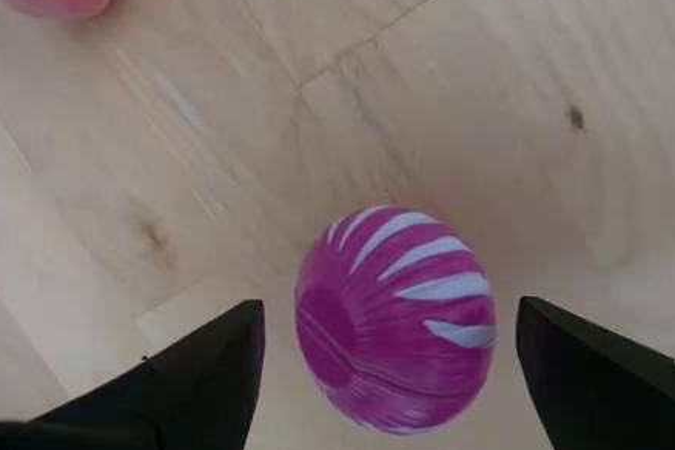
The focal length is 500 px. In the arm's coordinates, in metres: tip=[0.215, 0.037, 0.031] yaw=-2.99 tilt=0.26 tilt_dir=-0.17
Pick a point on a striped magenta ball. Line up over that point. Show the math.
Striped magenta ball: at (395, 318)
Where the gripper would land: (387, 319)
Offset right in the image ≈ 0.003 m
Offset up in the image ≈ 0.004 m
Image right, in the arm's axes = (cos(yaw), sin(yaw)) = (cos(-2.99), sin(-2.99)) = (-0.989, -0.151)
Image up, in the arm's axes = (-sin(yaw), cos(yaw)) = (0.151, -0.989)
Move = offset right * image right + offset up * image up = 0.003 * (-0.989, -0.151) + 0.004 * (0.151, -0.989) = (-0.002, -0.004) m
Goal = tip + move = (0.215, 0.037) + (-0.002, -0.004) = (0.213, 0.033) m
Length of the move = sqrt((-0.002)^2 + (-0.004)^2) = 0.004 m
Already lined up (within 0.02 m)? 0.004 < 0.02, so yes
